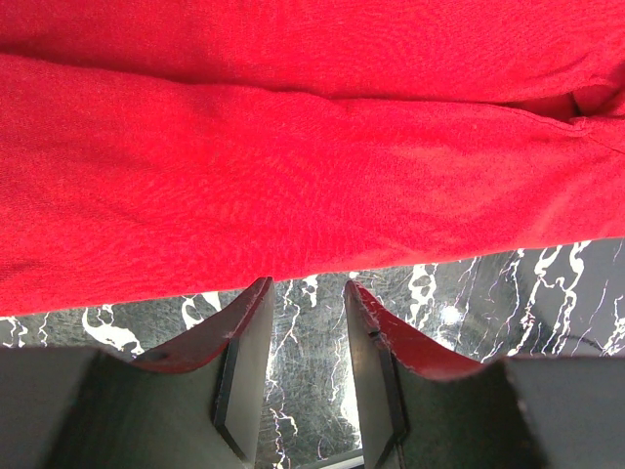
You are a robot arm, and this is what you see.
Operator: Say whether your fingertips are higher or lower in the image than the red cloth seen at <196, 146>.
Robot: lower
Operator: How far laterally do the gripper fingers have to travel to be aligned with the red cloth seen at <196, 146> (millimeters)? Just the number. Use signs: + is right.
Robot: -56
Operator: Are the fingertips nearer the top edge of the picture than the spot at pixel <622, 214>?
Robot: no
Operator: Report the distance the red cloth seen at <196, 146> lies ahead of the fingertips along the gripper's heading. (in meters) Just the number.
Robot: 0.073
